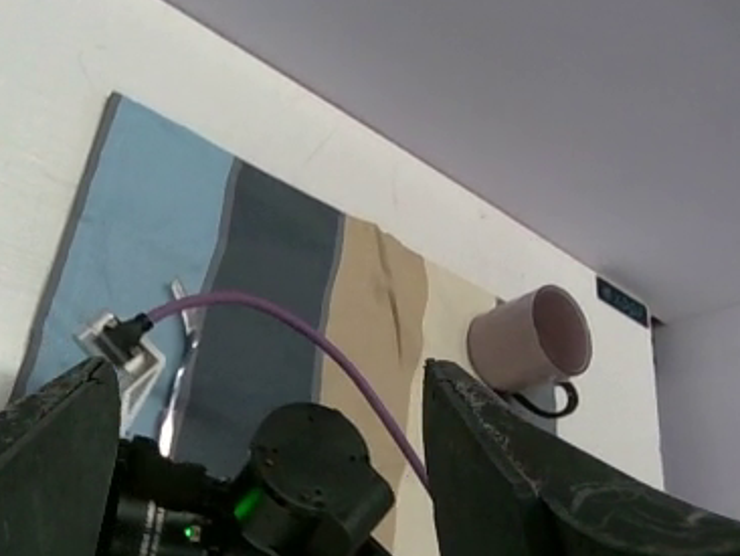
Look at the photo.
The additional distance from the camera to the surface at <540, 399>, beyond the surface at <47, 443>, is 737 mm.
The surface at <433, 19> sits 687 mm from the camera.
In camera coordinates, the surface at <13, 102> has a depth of 557 mm.
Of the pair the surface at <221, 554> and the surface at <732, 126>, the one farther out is the surface at <732, 126>.
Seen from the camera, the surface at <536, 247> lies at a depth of 939 mm.
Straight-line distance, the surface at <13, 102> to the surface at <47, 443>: 525 mm.
